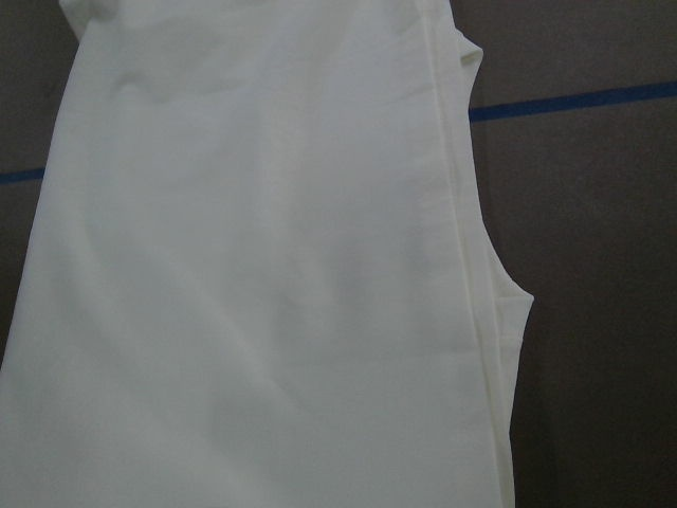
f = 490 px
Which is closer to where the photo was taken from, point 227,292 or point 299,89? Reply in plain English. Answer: In this photo, of point 227,292 and point 299,89, the one closer to the camera is point 227,292.
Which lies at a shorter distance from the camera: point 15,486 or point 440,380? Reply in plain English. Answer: The nearer to the camera, of point 15,486 and point 440,380, is point 440,380.
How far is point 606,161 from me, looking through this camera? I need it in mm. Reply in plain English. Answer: Point 606,161 has a depth from the camera of 269mm.
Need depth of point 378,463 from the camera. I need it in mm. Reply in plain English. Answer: The distance from the camera to point 378,463 is 241mm.
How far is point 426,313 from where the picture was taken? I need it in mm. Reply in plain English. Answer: From where the picture was taken, point 426,313 is about 261mm away.
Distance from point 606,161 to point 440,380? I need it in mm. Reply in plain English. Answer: The estimated distance from point 606,161 to point 440,380 is 151mm.
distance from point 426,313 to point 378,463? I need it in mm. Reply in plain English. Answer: Measured point to point, point 426,313 and point 378,463 are 79mm apart.
